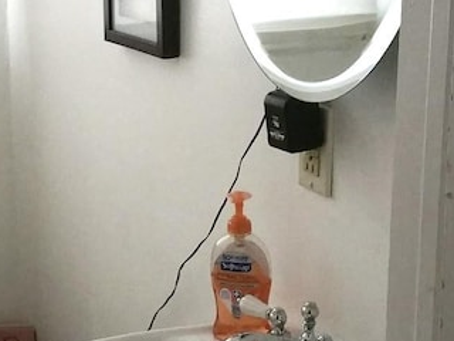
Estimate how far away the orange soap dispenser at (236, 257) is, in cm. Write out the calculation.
Opposite edges: (237, 189), (245, 333)
Real size ≈ 19.4 cm
Apparent size = √((245 − 237)² + (333 − 189)²) = 144 px
Focal length ≈ 1250 px
Distance from the camera = focal length × real size / apparent size = 1250 × 19.4 / 144 = 168.4 cm
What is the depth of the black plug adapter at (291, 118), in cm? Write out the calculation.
Opposite edges: (290, 95), (290, 155)
Real size ≈ 7.4 cm
Apparent size = 155 − 95 = 60 px
Distance from the camera = focal length × real size / apparent size = 1250 × 7.4 / 60 = 154.2 cm
